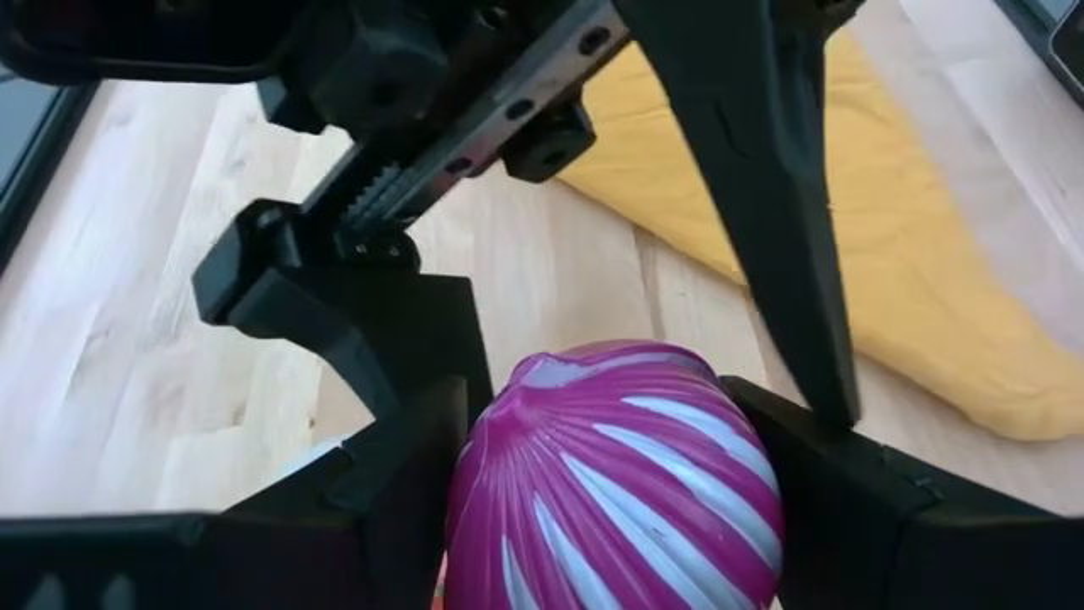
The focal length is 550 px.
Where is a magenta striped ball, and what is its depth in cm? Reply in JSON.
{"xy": [615, 514], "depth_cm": 7.2}
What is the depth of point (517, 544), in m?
0.073
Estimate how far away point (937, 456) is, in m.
0.217
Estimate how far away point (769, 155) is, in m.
0.074
